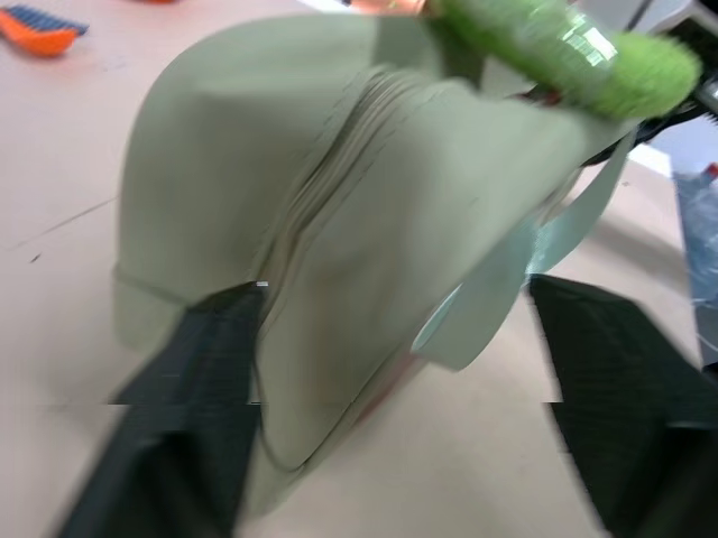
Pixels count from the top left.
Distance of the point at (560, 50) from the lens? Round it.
10 cm
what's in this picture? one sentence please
a pale green zippered pouch with a strap sits on a light-coloured table between two dark gripper fingers, with a fuzzy bright green item at the top and something orange and blue in the corner.
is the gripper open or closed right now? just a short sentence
the gripper is open.
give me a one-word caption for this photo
pouch
